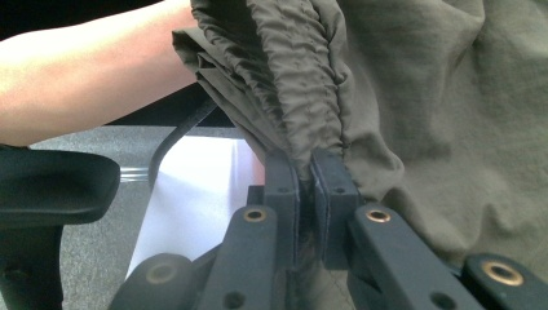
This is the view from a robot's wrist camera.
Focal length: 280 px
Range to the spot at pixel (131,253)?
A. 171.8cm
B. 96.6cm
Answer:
B
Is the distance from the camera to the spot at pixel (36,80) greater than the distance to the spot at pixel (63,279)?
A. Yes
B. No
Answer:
B
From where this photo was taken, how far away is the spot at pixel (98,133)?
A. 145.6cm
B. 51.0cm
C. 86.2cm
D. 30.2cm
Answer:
A
